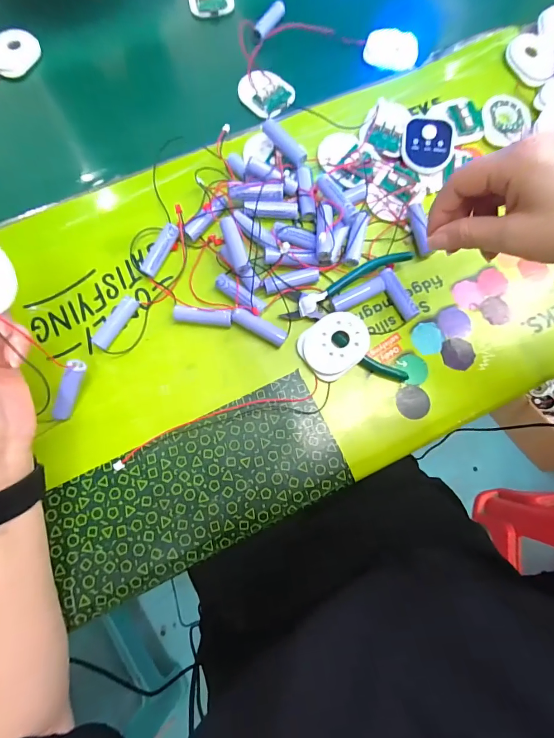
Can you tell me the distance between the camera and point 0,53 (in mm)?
397

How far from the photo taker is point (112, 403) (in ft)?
1.015

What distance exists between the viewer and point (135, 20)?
647mm

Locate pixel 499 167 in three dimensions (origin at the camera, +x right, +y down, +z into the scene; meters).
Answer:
(0.126, -0.114, 0.205)

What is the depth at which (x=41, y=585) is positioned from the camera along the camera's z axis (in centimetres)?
23.7

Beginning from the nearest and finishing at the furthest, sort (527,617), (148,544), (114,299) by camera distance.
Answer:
(527,617) → (148,544) → (114,299)

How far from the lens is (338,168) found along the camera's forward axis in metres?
0.351

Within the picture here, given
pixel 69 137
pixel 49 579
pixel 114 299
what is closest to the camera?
pixel 49 579

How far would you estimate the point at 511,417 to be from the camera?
0.982 meters

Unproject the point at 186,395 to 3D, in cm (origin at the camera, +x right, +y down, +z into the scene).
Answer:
(-7.7, 2.3, 30.8)

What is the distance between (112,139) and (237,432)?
0.784 metres

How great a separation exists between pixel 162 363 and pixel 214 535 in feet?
0.482

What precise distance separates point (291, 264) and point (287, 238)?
2.9cm

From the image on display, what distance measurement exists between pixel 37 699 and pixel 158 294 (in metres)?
0.299

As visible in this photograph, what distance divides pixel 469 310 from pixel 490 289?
0.100 feet

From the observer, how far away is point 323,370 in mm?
309

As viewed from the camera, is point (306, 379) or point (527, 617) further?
point (306, 379)

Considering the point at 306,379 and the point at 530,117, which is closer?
the point at 306,379

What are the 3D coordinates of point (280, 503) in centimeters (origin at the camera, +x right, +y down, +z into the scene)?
(0.3, 10.8, 29.1)

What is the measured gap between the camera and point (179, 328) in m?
0.320

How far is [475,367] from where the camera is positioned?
0.316m

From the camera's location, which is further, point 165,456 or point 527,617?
point 165,456
